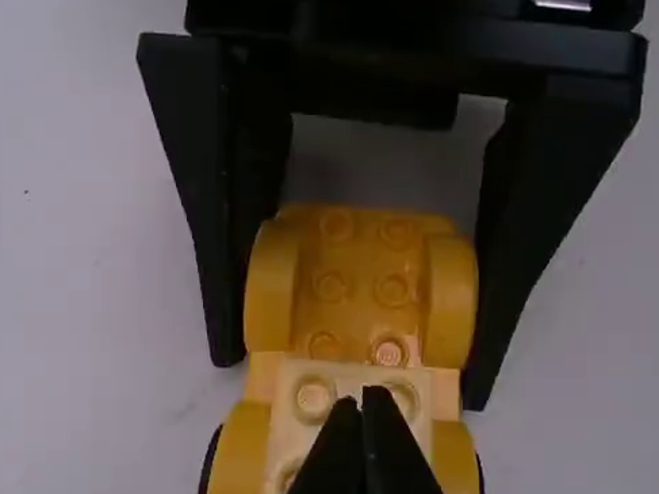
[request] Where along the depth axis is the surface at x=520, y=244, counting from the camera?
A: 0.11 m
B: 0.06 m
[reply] A
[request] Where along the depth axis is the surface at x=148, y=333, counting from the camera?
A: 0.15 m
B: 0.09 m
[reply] A
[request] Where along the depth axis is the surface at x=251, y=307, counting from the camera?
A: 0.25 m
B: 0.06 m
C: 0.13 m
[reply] C
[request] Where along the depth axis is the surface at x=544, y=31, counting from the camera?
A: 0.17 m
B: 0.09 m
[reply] B
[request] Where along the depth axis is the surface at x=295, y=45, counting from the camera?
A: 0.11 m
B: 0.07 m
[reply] A
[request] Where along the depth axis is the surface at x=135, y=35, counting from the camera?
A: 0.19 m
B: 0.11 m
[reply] A
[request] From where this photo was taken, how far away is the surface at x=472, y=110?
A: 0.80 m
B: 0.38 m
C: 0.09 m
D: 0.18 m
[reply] D
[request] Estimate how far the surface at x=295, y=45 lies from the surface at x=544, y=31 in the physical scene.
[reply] 0.05 m
